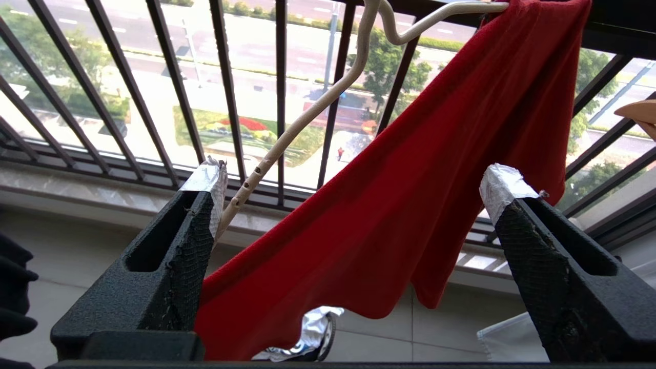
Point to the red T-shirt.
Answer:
[409, 195]

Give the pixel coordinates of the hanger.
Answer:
(314, 112)

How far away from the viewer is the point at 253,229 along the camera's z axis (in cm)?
117.3

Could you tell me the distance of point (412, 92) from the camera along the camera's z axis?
0.78 meters

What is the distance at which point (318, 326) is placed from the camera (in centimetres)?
93.9
